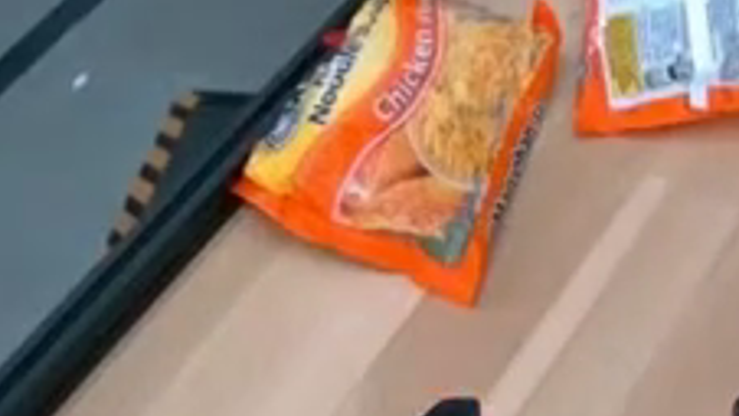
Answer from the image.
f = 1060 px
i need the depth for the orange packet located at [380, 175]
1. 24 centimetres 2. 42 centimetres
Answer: 2. 42 centimetres
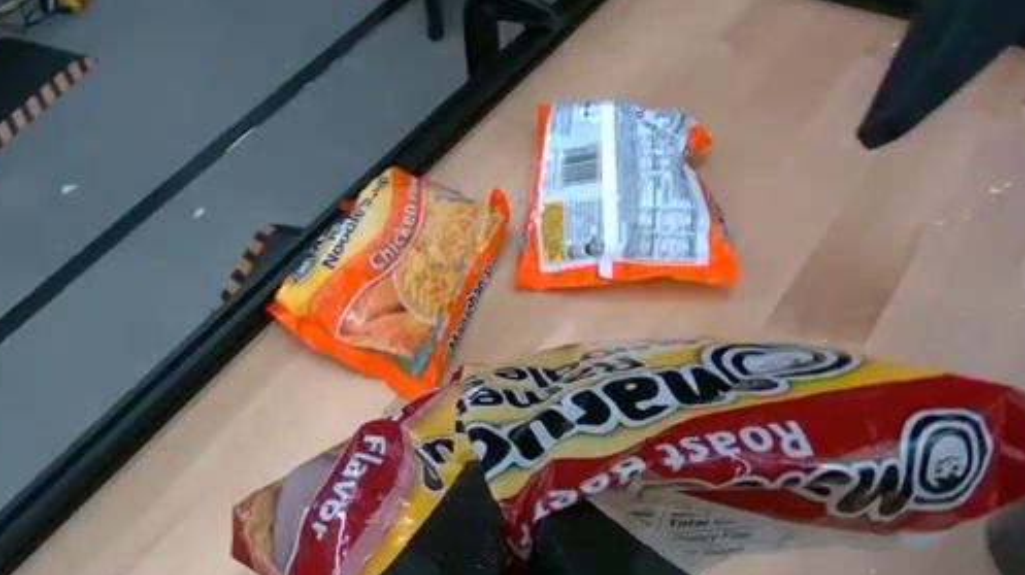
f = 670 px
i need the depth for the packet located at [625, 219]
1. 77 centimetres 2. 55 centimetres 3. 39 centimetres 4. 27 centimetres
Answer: 3. 39 centimetres
